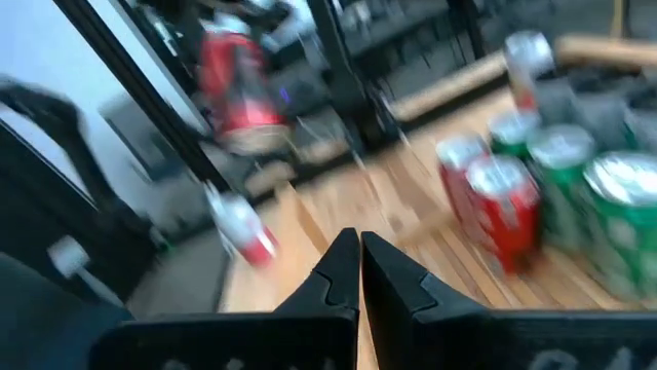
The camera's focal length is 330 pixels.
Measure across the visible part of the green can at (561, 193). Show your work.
True span ≈ 13.4 cm
Edges: (561, 124), (561, 248)
Span in the image = 248 - 124 = 124 px
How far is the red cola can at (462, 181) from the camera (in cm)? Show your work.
True span ≈ 11.5 cm
Edges: (462, 135), (462, 227)
Span in the image = 227 - 135 = 92 px
Distance = focal length × true span / span in the image = 330 × 11.5 / 92 = 41.2 cm
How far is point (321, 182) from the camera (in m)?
0.74
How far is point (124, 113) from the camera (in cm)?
293.6
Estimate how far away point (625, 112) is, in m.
0.28
